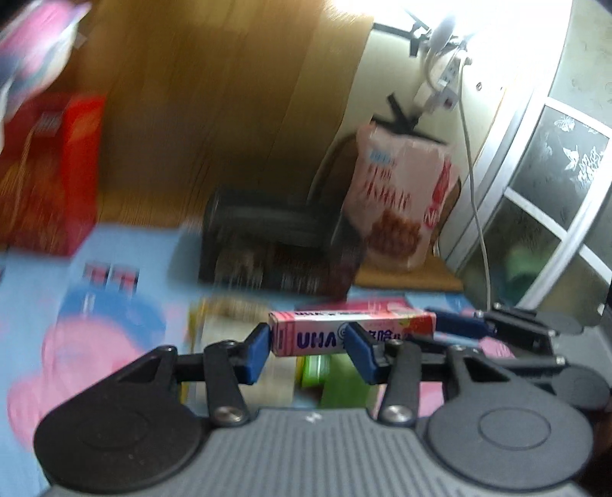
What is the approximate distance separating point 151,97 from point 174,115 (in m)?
0.047

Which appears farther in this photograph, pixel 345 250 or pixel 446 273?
pixel 446 273

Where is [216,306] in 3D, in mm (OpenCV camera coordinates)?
(-85, 39, 241)

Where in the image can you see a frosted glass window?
[554,183]

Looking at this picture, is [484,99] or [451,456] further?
[484,99]

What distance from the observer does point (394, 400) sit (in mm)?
63

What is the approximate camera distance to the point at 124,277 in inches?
11.16

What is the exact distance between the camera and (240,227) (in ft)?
0.962

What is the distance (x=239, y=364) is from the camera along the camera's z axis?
9.0cm

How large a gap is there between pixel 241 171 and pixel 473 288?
23.85 inches

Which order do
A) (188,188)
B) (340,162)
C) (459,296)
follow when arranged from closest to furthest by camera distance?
(188,188) < (340,162) < (459,296)

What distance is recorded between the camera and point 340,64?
0.345 metres

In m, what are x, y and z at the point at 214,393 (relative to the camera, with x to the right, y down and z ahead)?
(-0.026, 0.035, 0.066)

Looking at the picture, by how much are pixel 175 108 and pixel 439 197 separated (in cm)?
45.8

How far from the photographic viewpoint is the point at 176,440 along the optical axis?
4.6 cm

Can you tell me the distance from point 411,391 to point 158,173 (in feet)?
1.419

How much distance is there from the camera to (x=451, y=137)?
0.520 meters

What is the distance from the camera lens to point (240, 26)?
10.79 inches
